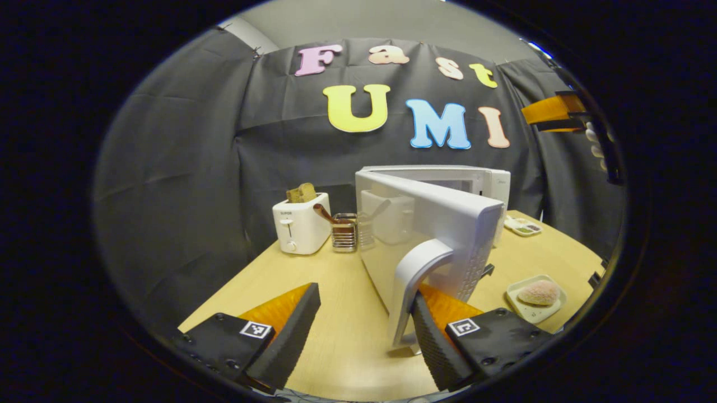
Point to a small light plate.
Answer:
(518,302)

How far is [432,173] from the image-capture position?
1.326ft

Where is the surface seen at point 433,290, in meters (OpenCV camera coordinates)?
(0.060, 0.076, 0.116)

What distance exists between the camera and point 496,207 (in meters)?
0.092

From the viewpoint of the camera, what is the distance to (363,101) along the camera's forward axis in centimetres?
77.4

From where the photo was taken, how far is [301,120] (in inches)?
29.79

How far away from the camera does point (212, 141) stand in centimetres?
56.6

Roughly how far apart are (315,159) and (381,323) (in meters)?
0.773

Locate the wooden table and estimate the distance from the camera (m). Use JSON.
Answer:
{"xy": [341, 336], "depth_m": 0.224}

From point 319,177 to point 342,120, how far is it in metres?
0.339

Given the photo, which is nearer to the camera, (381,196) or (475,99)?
(381,196)

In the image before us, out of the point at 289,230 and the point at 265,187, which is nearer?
the point at 289,230

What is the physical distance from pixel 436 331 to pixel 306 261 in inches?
18.68

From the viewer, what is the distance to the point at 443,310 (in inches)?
3.40

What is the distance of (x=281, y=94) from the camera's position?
737mm

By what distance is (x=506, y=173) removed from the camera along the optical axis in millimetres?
377

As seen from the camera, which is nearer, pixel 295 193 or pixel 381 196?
pixel 381 196

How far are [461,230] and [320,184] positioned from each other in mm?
777

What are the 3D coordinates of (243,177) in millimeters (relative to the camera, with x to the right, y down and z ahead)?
(-588, -157, 785)
